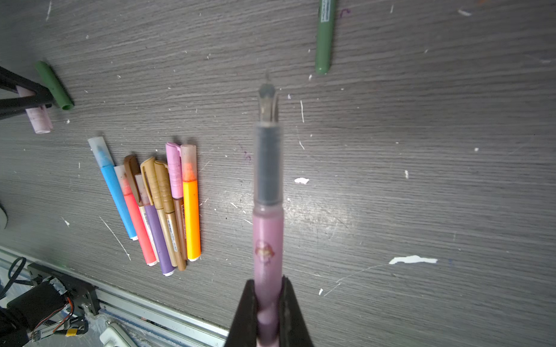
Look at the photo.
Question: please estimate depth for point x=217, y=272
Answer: About 250mm.

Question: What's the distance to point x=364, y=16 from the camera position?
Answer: Looks like 140mm.

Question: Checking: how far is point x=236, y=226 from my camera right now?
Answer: The depth is 221mm.

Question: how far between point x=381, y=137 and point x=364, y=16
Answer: About 79mm.

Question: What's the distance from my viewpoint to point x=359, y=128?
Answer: I'd estimate 161mm.

